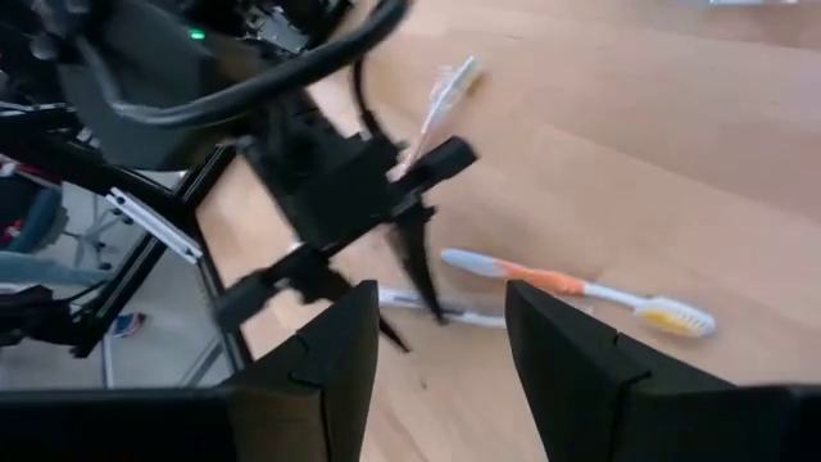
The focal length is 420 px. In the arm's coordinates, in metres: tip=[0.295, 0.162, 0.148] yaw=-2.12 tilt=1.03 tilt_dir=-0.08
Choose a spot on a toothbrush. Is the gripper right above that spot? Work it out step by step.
Toothbrush: at (676, 318)
Where the gripper would land: (611, 381)
Gap right in the image ≈ 0.039 m
Gap up in the image ≈ 0.028 m
Image right, in the arm's axes = (cos(yaw), sin(yaw)) = (cos(-2.12), sin(-2.12)) = (-0.522, -0.853)
Image up, in the arm's axes = (-sin(yaw), cos(yaw)) = (0.853, -0.522)
Move = gap right × image right + gap up × image up = 0.039 × (-0.522, -0.853) + 0.028 × (0.853, -0.522) = (0.004, -0.048) m
New position = tip + move = (0.295, 0.162) + (0.004, -0.048) = (0.299, 0.114) m
Length of the move = √(0.004² + (-0.048)²) = 0.048 m
Lined up (within 0.02 m)? 0.048 ≥ 0.02, so no
